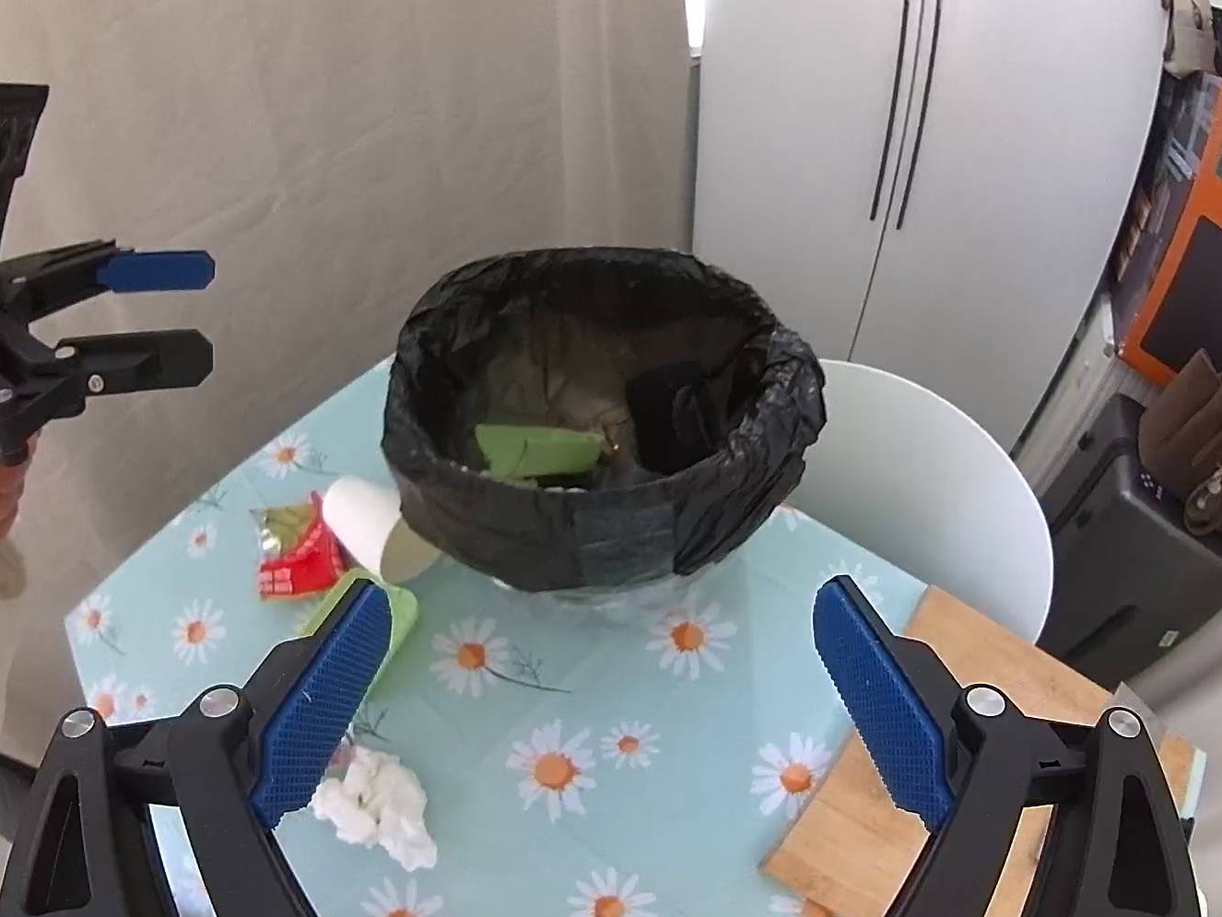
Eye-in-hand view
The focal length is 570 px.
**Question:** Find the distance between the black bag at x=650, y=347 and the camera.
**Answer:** 46 cm

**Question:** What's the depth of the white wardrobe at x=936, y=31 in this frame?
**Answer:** 73 cm

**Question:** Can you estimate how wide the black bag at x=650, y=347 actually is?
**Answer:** 23 cm

